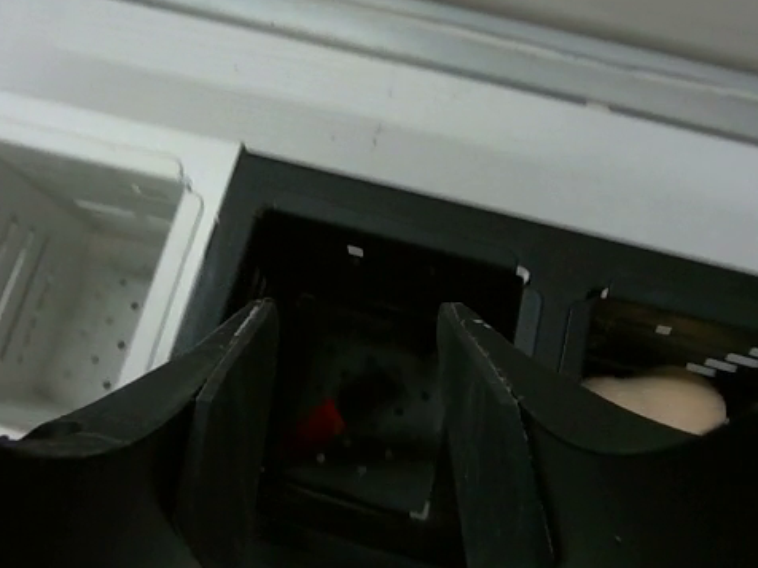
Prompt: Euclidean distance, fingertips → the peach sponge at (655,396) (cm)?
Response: 11.9

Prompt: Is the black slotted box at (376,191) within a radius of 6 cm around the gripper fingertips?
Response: Yes

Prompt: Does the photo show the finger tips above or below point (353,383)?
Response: Above

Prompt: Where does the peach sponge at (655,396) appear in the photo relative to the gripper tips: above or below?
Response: Below

